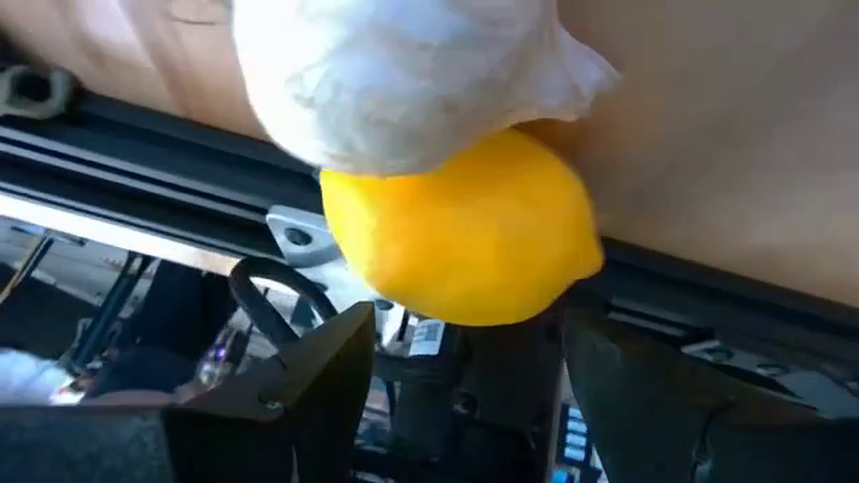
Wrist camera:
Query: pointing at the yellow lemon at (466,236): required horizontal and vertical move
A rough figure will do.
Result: 0 cm left, then 3 cm up
